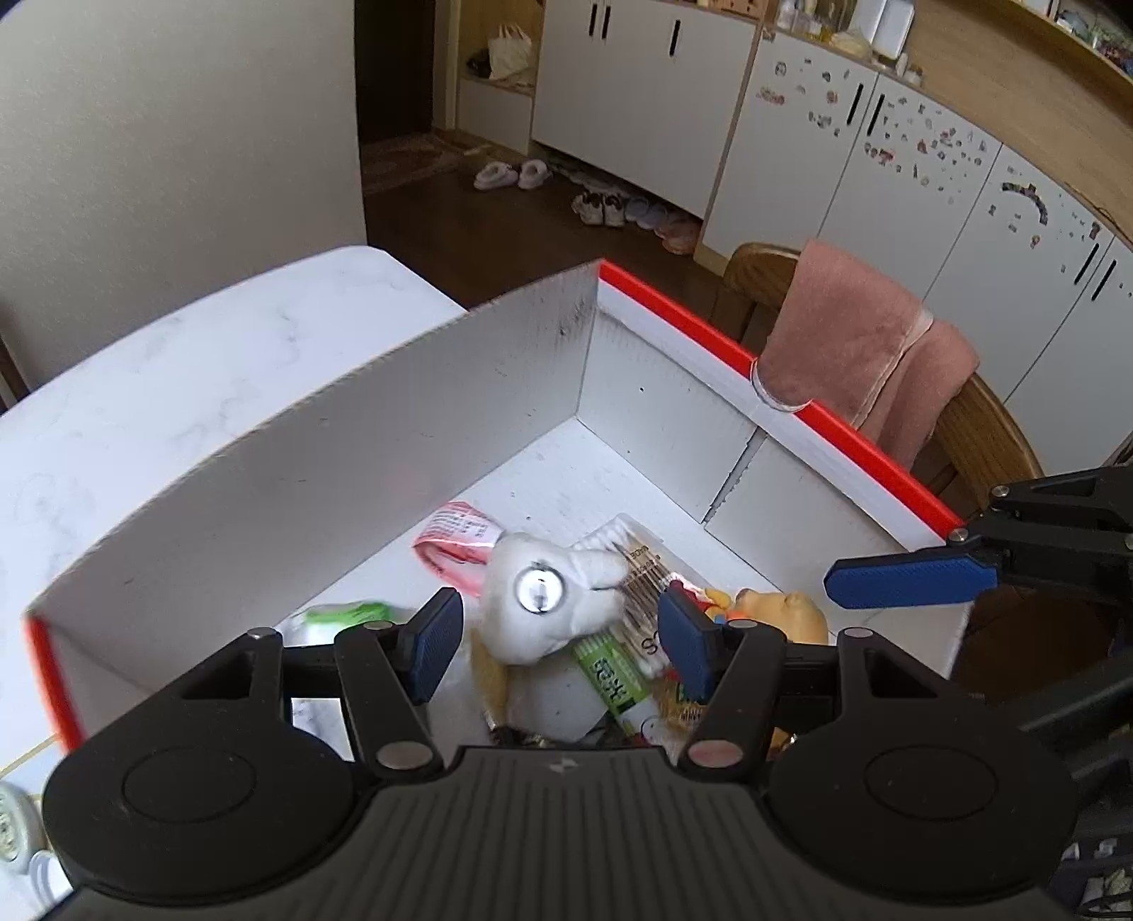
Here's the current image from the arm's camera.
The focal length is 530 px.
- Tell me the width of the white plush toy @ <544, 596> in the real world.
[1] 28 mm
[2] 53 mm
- 2
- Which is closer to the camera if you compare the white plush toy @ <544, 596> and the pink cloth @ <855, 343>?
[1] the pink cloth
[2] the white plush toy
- 2
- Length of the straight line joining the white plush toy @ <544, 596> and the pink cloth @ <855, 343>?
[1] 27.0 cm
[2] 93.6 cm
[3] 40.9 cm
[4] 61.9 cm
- 3
